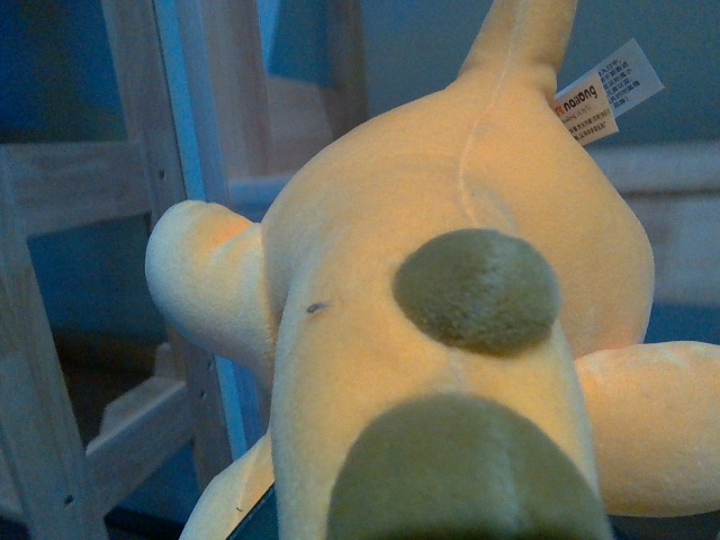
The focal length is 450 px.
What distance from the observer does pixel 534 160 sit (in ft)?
0.372

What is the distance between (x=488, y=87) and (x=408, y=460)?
0.375 feet

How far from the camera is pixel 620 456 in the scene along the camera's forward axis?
0.094 m

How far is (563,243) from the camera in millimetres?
107

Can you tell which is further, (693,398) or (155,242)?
(155,242)

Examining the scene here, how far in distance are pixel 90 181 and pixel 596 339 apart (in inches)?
17.34

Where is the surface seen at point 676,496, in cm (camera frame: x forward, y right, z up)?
(9.3, 6.6, -4.6)

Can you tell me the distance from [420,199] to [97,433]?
516 mm

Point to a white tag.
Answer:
(608,91)

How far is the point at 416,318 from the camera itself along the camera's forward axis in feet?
0.202

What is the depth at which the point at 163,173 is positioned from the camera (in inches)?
18.30

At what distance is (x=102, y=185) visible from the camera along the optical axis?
422 millimetres

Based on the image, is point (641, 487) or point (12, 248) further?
point (12, 248)

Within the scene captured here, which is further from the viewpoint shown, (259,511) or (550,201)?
(550,201)

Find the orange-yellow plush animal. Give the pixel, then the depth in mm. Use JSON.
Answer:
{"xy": [450, 282], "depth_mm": 60}

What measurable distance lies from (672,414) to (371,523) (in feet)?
0.260

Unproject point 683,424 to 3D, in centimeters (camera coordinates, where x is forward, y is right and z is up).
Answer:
(9.3, 6.8, -3.1)

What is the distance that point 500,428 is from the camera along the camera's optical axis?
55mm

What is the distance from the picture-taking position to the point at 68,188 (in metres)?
0.390
